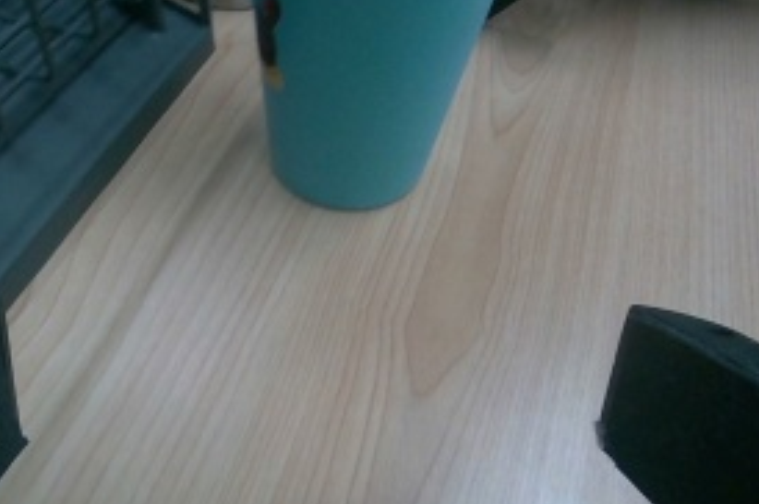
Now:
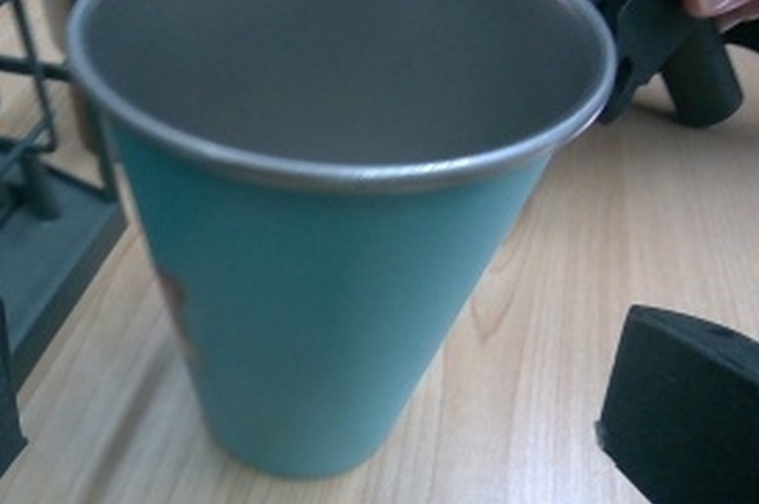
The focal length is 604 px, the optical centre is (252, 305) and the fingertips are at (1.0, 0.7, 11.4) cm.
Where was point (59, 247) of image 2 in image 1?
[165, 53]
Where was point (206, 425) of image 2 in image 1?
[276, 174]
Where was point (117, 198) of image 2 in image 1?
[209, 22]
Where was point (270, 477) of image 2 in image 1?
[322, 208]
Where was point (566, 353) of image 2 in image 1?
[563, 147]
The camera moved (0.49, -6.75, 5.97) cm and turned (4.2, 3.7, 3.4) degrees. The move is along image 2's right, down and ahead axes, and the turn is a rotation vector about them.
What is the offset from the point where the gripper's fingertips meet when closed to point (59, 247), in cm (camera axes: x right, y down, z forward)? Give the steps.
In image 1: (165, 53)
Lens distortion: small
Corrected for the turn = (165, 53) rotated by (-4.2, -3.7, -3.4) degrees = (114, 107)
Disparity in y = 107 - 247 = -140 px
Pixels from centre = 107 - 305 = -198 px
Depth = (focal length * move down - pixels from centre * move ahead) / disparity = (604 * (-6.75) - (-198) * 5.97) / (-140) = (-4077 - (-1182.06)) / (-140) = -2894.94 / (-140) = 20.7 cm
Right of the camera = (x - centre x) * depth / focal length = (59 - 252) * 20.7 / 604 = -6.6 cm
Down from the camera = (y - centre y) * depth / focal length = (247 - 305) * 20.7 / 604 = -2.0 cm
From the fingertips = (right, down, depth) - fingertips = (-6.6, -2.0, 20.7) - (1.0, 0.7, 11.4) = (-7.6, -2.7, 9.3) cm
Between the fingers? no
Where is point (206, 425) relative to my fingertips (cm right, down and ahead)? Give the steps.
In image 1: (276, 174)
Lens distortion: small
Corrected for the turn = (276, 174) rotated by (-4.2, -3.7, -3.4) degrees = (231, 220)
Disparity in y = 220 - 425 = -205 px
Pixels from centre = 220 - 305 = -85 px
Depth = (focal length * move down - pixels from centre * move ahead) / disparity = (604 * (-6.75) - (-85) * 5.97) / (-205) = (-4077 - (-507.45)) / (-205) = -3569.55 / (-205) = 17.4 cm
Right of the camera = (x - centre x) * depth / focal length = (206 - 252) * 17.4 / 604 = -1.3 cm
Down from the camera = (y - centre y) * depth / focal length = (425 - 305) * 17.4 / 604 = 3.5 cm
From the fingertips = (right, down, depth) - fingertips = (-1.3, 3.5, 17.4) - (1.0, 0.7, 11.4) = (-2.3, 2.8, 6.0) cm
Between the fingers? no
